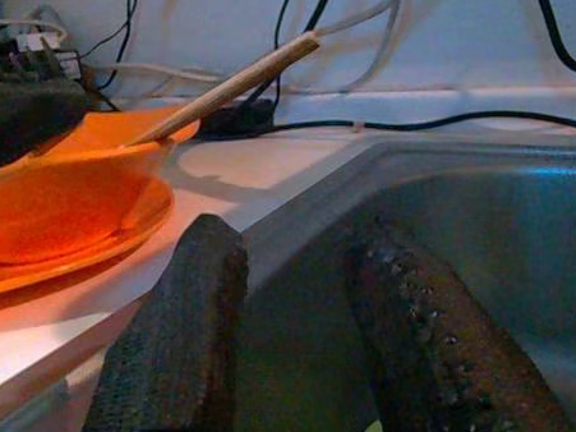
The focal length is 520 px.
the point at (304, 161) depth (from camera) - 17.1 inches
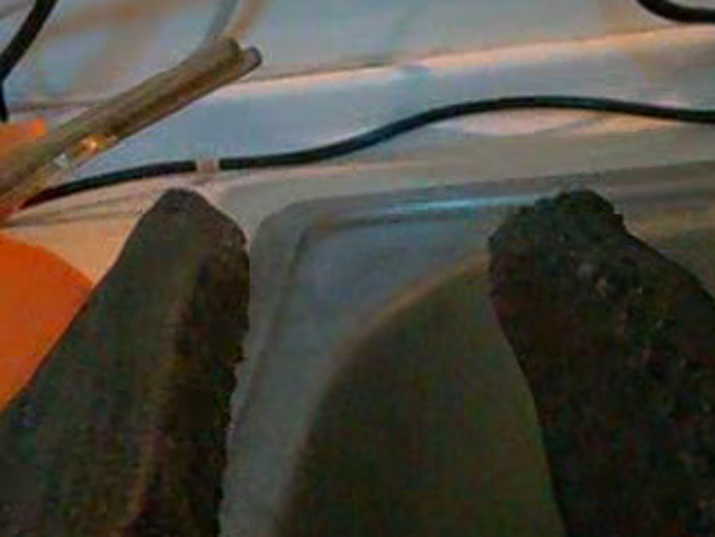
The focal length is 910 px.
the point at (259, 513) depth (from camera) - 8.0 inches
